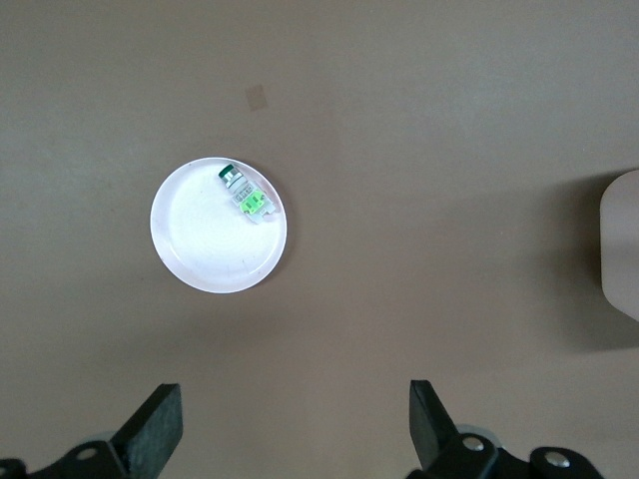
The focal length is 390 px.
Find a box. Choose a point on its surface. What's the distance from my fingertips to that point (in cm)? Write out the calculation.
Where the fingertips would meet: pixel (298, 389), depth ≈ 16.4 cm
Box: pixel (621, 244), depth ≈ 48.3 cm
Forward = object depth - fingertip depth = 48.3 - 16.4 = 31.9 cm
Right of the fingertips ≈ 38.7 cm
Down from the fingertips ≈ -6.1 cm
Total distance = √(forward² + right² + down²) = √(31.9² + 38.7² + (-6.1)²) = 50.5 cm
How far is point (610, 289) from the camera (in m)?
0.52
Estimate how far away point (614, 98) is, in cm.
50.2
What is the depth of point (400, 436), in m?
0.59
